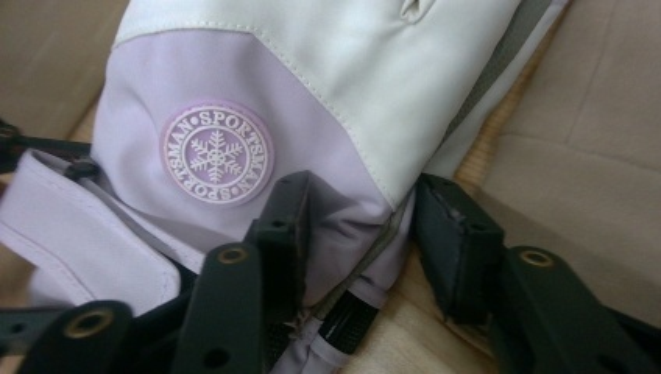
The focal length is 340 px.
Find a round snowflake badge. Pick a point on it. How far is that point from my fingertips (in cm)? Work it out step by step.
Where the fingertips would meet: pixel (356, 206), depth ≈ 11.2 cm
Round snowflake badge: pixel (217, 153), depth ≈ 9.7 cm
Ahead = object depth - fingertip depth = 9.7 - 11.2 = -1.5 cm
Right of the fingertips ≈ -4.1 cm
Down from the fingertips ≈ -1.6 cm
Straight-line distance = √(ahead² + right² + down²) = √((-1.5)² + (-4.1)² + (-1.6)²) = 4.6 cm
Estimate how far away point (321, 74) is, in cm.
9.3
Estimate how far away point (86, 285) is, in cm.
10.9
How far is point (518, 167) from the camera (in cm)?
10.5
